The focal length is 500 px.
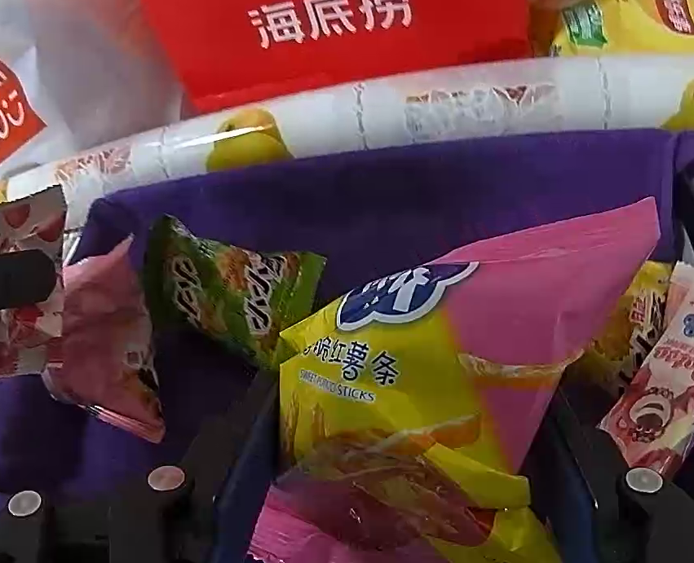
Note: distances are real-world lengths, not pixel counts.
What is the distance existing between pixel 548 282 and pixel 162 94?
0.332m

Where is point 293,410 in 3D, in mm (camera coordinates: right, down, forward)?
(-11, 27, 102)

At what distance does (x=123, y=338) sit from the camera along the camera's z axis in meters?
0.215

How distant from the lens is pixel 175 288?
21.8 centimetres

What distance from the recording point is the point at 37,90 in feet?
0.922

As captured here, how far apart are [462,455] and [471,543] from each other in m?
0.020

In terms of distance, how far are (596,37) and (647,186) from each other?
0.405ft

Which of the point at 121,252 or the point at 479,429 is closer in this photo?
the point at 479,429

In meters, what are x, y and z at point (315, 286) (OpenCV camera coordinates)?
(-0.016, 0.002, 0.245)

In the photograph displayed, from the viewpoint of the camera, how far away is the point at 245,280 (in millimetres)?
214

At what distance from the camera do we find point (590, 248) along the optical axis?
0.282 feet

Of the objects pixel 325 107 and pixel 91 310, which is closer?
pixel 91 310

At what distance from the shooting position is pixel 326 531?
0.105 m

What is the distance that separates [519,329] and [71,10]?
335 millimetres

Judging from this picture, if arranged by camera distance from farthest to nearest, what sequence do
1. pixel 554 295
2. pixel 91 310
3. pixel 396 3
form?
pixel 396 3 → pixel 91 310 → pixel 554 295

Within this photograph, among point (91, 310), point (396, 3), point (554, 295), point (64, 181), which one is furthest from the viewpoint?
point (64, 181)

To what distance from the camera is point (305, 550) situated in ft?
0.350

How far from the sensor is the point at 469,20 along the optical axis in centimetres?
24.1

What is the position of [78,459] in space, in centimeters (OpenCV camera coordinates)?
(-13.9, 9.1, 21.9)

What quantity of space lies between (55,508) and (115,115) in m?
0.312

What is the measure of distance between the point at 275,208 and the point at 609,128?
7.10 inches

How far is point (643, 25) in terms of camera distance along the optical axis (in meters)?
0.245

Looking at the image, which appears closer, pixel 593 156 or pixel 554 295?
pixel 554 295
